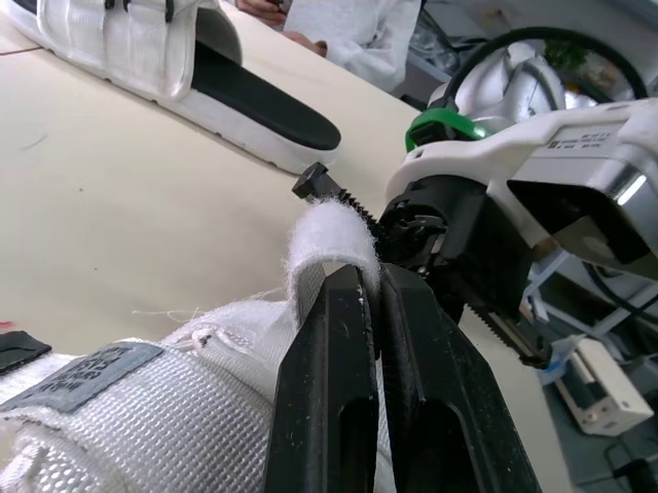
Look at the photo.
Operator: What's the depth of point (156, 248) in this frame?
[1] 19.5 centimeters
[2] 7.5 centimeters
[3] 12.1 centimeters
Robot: [1]
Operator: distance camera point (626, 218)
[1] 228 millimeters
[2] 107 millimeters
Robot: [2]
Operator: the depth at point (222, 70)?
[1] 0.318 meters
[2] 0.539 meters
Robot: [1]
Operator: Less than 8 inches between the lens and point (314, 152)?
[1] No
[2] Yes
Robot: [1]
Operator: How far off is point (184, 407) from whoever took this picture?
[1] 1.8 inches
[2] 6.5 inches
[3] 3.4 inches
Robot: [3]
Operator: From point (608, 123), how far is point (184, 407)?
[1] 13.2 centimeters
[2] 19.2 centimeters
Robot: [1]
